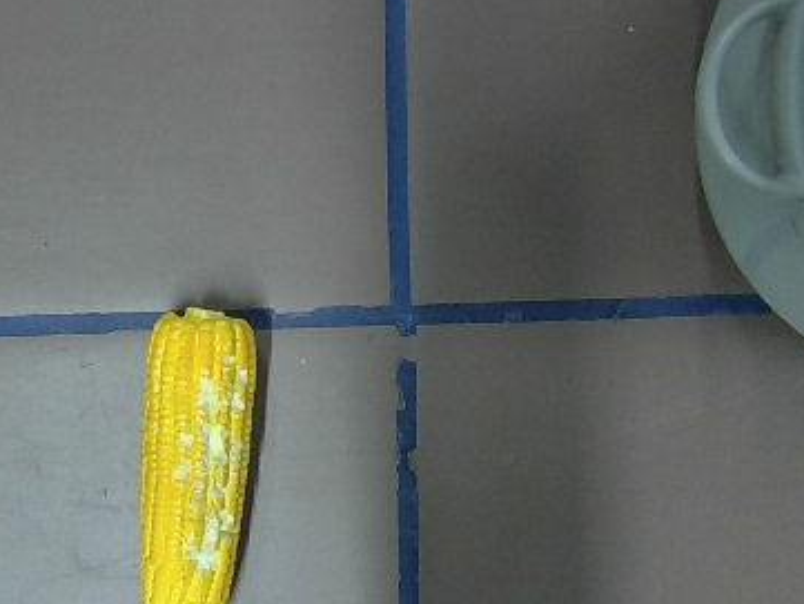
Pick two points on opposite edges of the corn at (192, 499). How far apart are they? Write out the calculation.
Actual size: about 4.7 cm
Opposite edges: (142, 496), (244, 503)
Size in pixels = sqrt((244 - 142)^2 + (503 - 496)^2) = 102 px
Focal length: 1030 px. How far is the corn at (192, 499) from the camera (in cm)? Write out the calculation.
Distance = focal length * actual size / size in pixels = 1030 * 4.7 / 102 = 47.5 cm
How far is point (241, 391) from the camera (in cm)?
46.8
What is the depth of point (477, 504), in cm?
51.0
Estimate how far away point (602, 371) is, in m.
0.500
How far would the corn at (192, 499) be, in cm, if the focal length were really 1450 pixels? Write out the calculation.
Distance = focal length * actual size / size in pixels = 1450 * 4.7 / 102 = 66.8 cm
